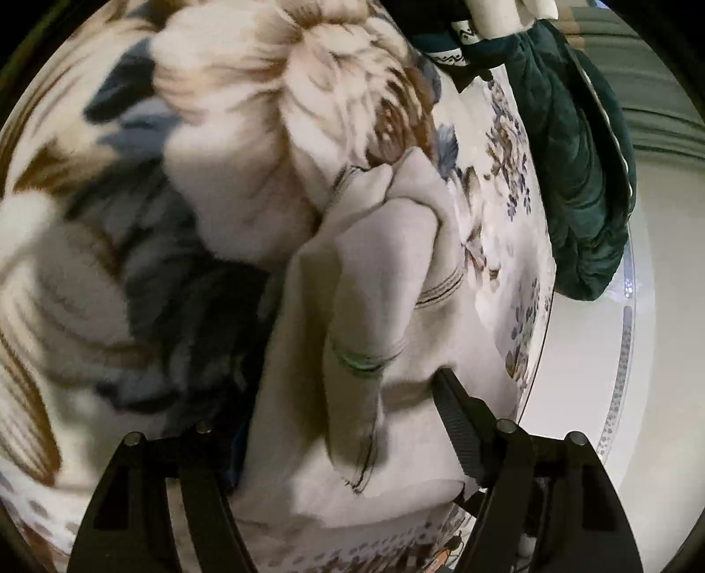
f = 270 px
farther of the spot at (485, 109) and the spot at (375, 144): spot at (485, 109)
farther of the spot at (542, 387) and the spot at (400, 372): spot at (542, 387)
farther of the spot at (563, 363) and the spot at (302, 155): spot at (563, 363)
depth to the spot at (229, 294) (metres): 0.102
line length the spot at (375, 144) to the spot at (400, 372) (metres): 0.133
